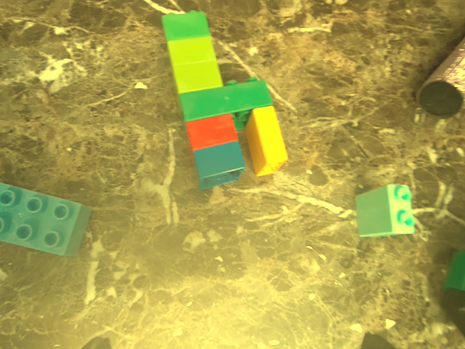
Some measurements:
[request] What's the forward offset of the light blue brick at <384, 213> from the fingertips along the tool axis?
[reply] 9.6 centimeters
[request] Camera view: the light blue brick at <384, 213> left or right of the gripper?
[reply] right
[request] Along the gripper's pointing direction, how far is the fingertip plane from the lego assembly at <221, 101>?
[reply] 12.5 centimeters
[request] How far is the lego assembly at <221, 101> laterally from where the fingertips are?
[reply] left 0.7 centimeters
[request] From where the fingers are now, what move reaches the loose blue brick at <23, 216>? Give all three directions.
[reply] left 12.9 centimeters, up 0.8 centimeters and forward 7.5 centimeters
